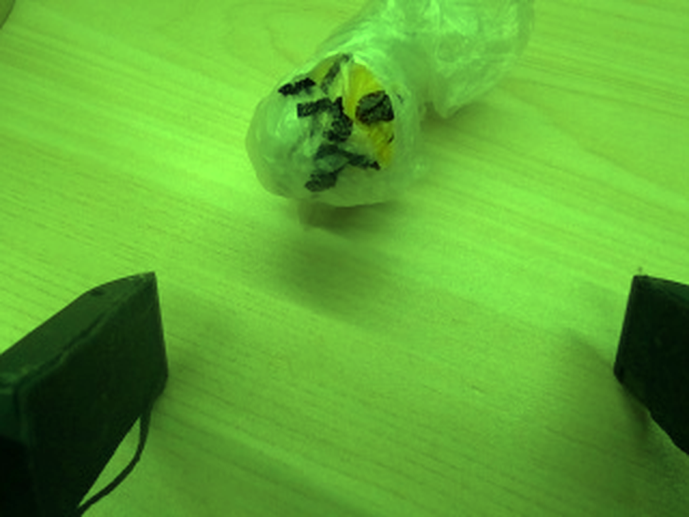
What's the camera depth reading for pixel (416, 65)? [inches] ~4.0 in
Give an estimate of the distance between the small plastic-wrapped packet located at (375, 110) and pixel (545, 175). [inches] ~2.3 in
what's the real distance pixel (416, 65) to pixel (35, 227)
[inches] ~3.9 in
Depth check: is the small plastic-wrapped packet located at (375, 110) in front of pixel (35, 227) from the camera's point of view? Yes
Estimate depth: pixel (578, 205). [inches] ~4.5 in
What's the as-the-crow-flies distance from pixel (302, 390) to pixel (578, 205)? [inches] ~3.1 in
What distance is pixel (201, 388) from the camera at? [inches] ~3.8 in
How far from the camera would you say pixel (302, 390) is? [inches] ~3.7 in
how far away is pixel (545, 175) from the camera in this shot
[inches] ~4.7 in
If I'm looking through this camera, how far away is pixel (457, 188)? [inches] ~4.6 in
